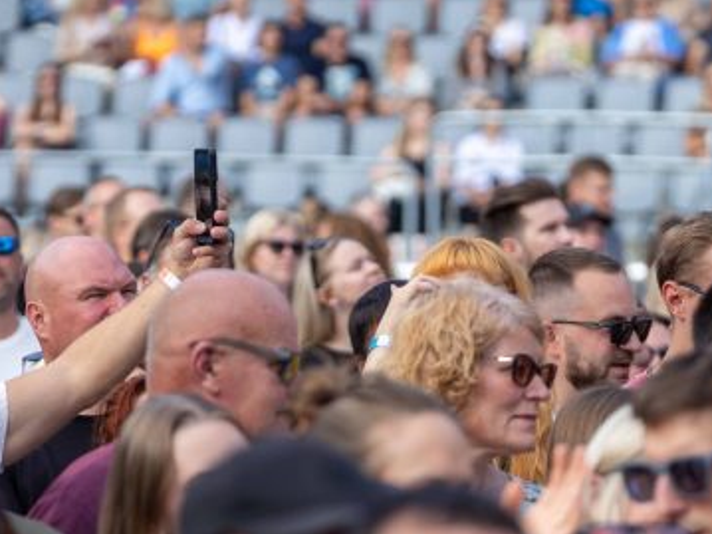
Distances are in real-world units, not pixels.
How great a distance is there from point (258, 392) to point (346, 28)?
32.1 meters

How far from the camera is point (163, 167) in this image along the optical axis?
4389 centimetres

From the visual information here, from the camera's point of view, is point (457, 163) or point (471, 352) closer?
point (471, 352)

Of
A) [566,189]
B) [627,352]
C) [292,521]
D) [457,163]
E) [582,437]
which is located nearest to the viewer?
[292,521]

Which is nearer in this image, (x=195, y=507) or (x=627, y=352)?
(x=195, y=507)

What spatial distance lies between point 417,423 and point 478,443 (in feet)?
12.7

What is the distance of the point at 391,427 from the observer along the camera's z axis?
12.1 meters

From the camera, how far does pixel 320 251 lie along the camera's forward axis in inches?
973

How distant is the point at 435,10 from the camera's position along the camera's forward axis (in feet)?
164

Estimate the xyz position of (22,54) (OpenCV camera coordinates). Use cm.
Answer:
(-224, -143, 5034)

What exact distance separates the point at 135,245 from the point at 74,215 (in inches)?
233

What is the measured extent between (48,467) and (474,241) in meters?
1.61

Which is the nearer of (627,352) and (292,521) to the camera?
(292,521)

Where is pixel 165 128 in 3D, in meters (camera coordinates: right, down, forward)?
(-1.18, -0.86, 46.30)

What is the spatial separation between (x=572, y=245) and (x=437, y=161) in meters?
19.9

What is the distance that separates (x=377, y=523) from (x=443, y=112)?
37.3m

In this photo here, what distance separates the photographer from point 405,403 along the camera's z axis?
12.3 metres

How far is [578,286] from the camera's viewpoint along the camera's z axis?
1934cm

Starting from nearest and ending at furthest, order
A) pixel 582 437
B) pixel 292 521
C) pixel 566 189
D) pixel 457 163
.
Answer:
pixel 292 521 → pixel 582 437 → pixel 566 189 → pixel 457 163

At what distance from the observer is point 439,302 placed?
52.9ft

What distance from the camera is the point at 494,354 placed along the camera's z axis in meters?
15.9

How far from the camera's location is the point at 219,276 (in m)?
16.0

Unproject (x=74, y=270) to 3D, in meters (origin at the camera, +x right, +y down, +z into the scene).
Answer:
(-0.76, 0.01, 20.30)
